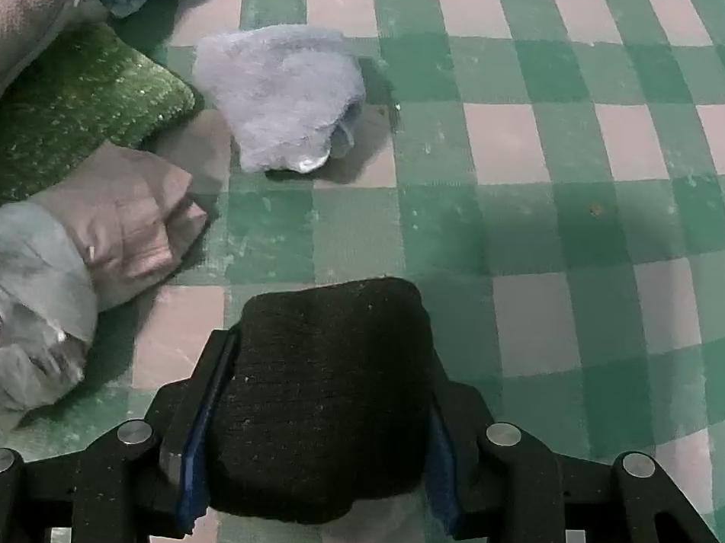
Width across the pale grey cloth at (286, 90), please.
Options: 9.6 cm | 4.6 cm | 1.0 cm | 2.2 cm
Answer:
4.6 cm
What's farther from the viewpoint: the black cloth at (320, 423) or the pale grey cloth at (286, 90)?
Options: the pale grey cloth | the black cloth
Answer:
the pale grey cloth
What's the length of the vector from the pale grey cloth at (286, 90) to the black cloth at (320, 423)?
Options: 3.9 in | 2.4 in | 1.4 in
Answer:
3.9 in
